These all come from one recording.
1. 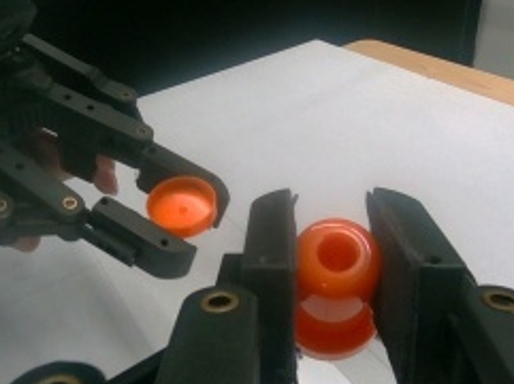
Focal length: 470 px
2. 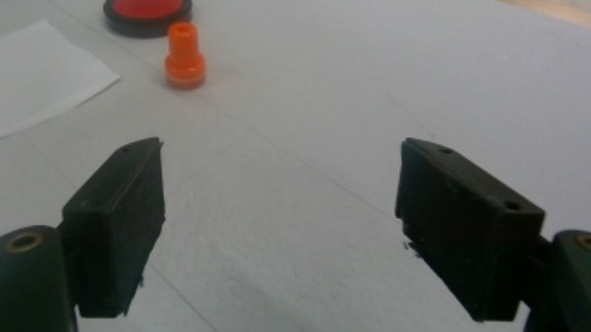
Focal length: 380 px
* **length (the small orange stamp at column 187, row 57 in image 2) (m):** 0.042
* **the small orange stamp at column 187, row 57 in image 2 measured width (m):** 0.023
